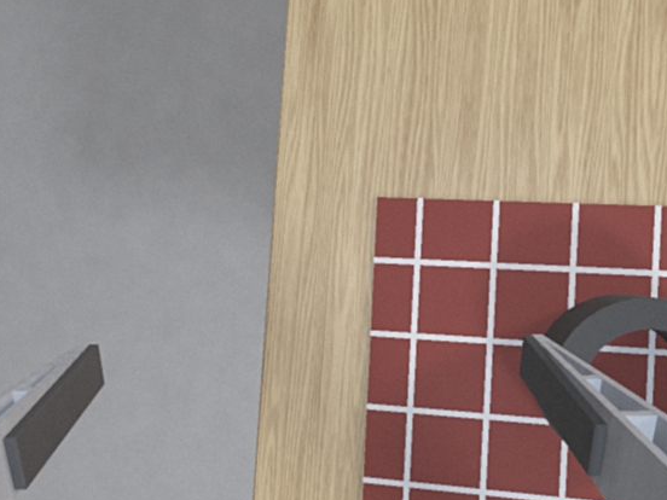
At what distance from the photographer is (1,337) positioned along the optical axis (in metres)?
1.397

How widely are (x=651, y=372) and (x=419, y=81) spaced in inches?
9.98

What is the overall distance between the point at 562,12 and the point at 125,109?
1.216 meters

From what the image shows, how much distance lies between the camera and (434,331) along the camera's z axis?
1.252 ft

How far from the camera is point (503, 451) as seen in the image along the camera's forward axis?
37.2 cm

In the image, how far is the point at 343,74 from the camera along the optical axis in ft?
1.312

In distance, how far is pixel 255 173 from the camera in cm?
131.7

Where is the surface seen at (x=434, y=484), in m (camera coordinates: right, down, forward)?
(0.071, 0.164, 0.378)

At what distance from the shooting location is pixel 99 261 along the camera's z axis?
136.7 cm

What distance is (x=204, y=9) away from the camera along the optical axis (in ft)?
4.431

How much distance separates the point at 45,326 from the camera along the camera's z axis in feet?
4.532

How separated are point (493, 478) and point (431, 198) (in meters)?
0.199

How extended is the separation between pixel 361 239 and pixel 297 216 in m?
0.050

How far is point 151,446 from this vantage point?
1330 millimetres

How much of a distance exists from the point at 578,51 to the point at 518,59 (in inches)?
1.55

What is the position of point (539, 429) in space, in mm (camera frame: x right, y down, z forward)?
(141, 123, 369)

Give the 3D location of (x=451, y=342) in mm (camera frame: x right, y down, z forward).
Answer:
(82, 65, 380)
